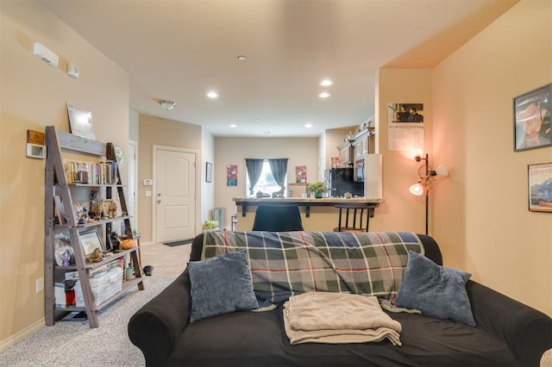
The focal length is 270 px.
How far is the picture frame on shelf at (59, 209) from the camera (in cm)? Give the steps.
Edges: (55, 195), (62, 224)
Real size ≈ 25.8 cm
Apparent size = √((62 − 55)² + (224 − 195)²) = 30 px
Distance from the camera = focal length × real size ÷ apparent size = 270 × 25.8 ÷ 30 = 232.2 cm
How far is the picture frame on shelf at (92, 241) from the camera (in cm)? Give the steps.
Edges: (82, 231), (89, 256)
Real size ≈ 24.5 cm
Apparent size = √((89 − 82)² + (256 − 231)²) = 26 px
Distance from the camera = focal length × real size ÷ apparent size = 270 × 24.5 ÷ 26 = 254.4 cm
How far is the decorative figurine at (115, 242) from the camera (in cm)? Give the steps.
Edges: (113, 231), (117, 251)
Real size ≈ 22.0 cm
Apparent size = √((117 − 113)² + (251 − 231)²) = 20 px
Distance from the camera = focal length × real size ÷ apparent size = 270 × 22.0 ÷ 20 = 297.0 cm
